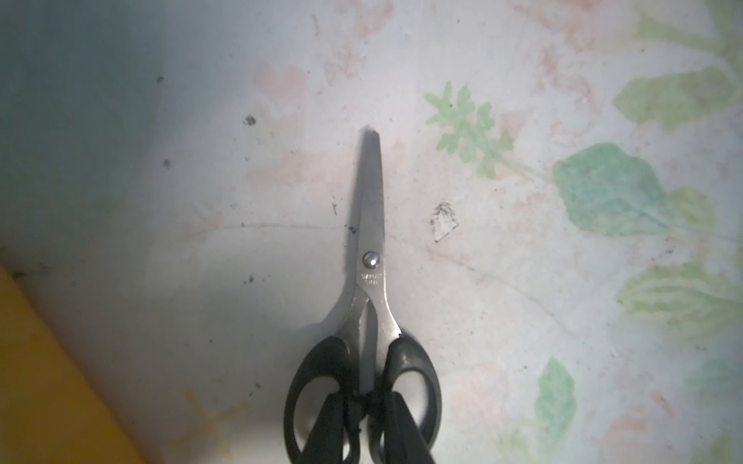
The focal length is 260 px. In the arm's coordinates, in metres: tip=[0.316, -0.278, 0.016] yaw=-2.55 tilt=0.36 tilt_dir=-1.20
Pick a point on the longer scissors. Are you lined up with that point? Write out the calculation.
Longer scissors: pixel (334, 358)
Where the gripper would land: (363, 393)
Error right in the picture ~ -0.011 m
Error up in the picture ~ 0.014 m
Picture right, in the arm's axes = (cos(yaw), sin(yaw)) = (cos(-2.55), sin(-2.55)) = (-0.830, -0.558)
Picture up, in the arm's axes = (-sin(yaw), cos(yaw)) = (0.558, -0.830)
Move = error right * picture right + error up * picture up = -0.011 * (-0.830, -0.558) + 0.014 * (0.558, -0.830) = (0.017, -0.005) m
Target = tip + move = (0.316, -0.278) + (0.017, -0.005) = (0.333, -0.283) m
Length of the move = sqrt(0.017**2 + (-0.005)**2) = 0.018 m
Lined up (within 0.02 m)? 0.018 < 0.02, so yes
